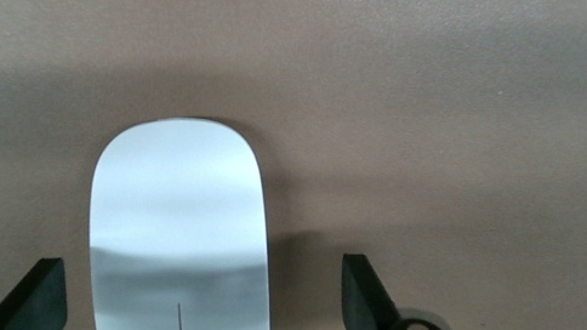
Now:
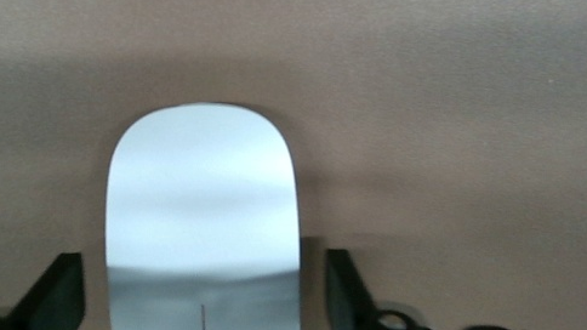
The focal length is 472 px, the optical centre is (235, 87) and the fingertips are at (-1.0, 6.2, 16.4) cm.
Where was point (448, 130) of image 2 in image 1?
[407, 139]
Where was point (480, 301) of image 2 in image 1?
[453, 298]
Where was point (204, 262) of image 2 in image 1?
[182, 259]
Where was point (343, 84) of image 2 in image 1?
[309, 98]
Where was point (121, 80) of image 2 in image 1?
[104, 98]
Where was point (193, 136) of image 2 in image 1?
[169, 148]
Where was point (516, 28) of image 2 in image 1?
[467, 44]
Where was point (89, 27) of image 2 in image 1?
[73, 49]
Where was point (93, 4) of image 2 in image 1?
[78, 28]
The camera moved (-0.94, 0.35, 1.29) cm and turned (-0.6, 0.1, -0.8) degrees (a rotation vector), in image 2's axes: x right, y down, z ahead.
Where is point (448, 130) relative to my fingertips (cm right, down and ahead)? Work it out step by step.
Match in image 1: (407, 139)
Lens distortion: small
Without the rotation = (407, 139) rotated by (0.6, -0.1, 0.8) degrees = (405, 136)
Shift in x = 405 - 448 = -43 px
Pixels from centre = 405 - 235 = 170 px
Depth = (focal length * move right - pixels from centre * move ahead) / shift = (472 * (-0.94) - 170 * 1.29) / (-43) = (-443.68 - 219.3) / (-43) = -662.98 / (-43) = 15.4 cm
Right of the camera = (x - centre x) * depth / focal length = (448 - 235) * 15.4 / 472 = 6.9 cm
Down from the camera = (y - centre y) * depth / focal length = (130 - 87) * 15.4 / 472 = 1.4 cm
Offset = (right, down, depth) - fingertips = (6.9, 1.4, 15.4) - (-1.0, 6.2, 16.4) = (7.9, -4.8, -1.0) cm
Between the fingers? no
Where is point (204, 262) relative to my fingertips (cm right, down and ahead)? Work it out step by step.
Match in image 1: (182, 259)
Lens distortion: small
Without the rotation = (182, 259) rotated by (0.6, -0.1, 0.8) degrees = (179, 253)
Shift in x = 179 - 204 = -25 px
Pixels from centre = 179 - 235 = -56 px
Depth = (focal length * move right - pixels from centre * move ahead) / shift = (472 * (-0.94) - (-56) * 1.29) / (-25) = (-443.68 - (-72.24)) / (-25) = -371.44 / (-25) = 14.9 cm
Right of the camera = (x - centre x) * depth / focal length = (204 - 235) * 14.9 / 472 = -1.0 cm
Down from the camera = (y - centre y) * depth / focal length = (262 - 87) * 14.9 / 472 = 5.5 cm
Offset = (right, down, depth) - fingertips = (-1.0, 5.5, 14.9) - (-1.0, 6.2, 16.4) = (0.0, -0.7, -1.5) cm
Between the fingers? yes
